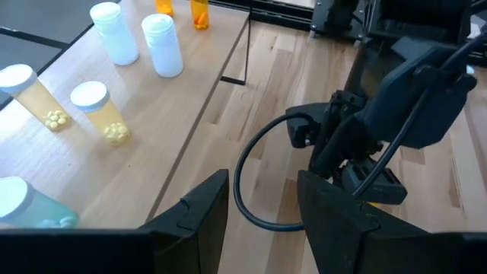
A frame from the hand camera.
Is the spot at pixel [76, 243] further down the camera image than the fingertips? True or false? True.
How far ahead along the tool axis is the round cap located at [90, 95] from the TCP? 9.4 centimetres ahead.
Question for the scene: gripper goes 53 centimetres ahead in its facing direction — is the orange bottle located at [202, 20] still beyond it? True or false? False.
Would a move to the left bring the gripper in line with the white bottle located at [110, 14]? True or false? True.
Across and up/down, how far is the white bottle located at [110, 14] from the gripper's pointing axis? The sideways and vertical offset from the gripper's axis to the white bottle located at [110, 14] is 15.2 centimetres left and 9.1 centimetres up.
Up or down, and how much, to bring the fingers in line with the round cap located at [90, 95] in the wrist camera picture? Offset is 2.2 centimetres up.
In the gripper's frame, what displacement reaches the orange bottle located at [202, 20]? Go 7.0 centimetres left, 9.4 centimetres up and 27.4 centimetres forward.
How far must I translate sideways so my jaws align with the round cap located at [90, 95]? Just about 13.1 centimetres left.
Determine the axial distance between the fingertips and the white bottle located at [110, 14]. I'd say 18.9 centimetres.
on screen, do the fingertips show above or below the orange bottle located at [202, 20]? The fingertips appear below the orange bottle located at [202, 20] in the photo.
